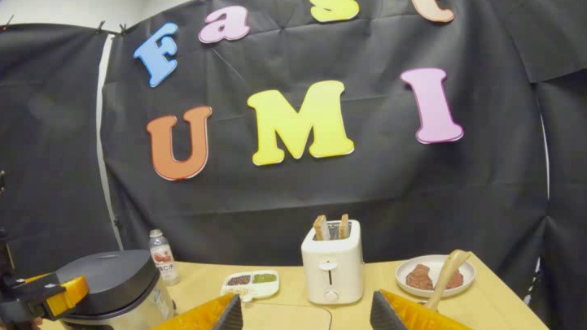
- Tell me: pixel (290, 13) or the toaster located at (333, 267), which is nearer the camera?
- The toaster located at (333, 267).
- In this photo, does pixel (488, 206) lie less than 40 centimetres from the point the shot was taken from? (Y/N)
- N.
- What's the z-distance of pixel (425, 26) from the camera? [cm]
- Approx. 81 centimetres.
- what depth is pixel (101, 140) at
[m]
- Approx. 0.97 metres.
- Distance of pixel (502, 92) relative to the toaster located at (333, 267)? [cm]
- Approx. 92 centimetres.
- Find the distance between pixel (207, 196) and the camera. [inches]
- Approx. 37 inches.
